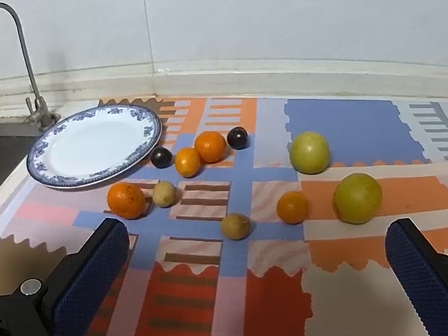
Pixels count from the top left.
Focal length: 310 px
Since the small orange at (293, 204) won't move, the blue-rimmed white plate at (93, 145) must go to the right in the image to meet it.
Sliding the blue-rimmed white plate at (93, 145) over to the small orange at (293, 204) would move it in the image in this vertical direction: down.
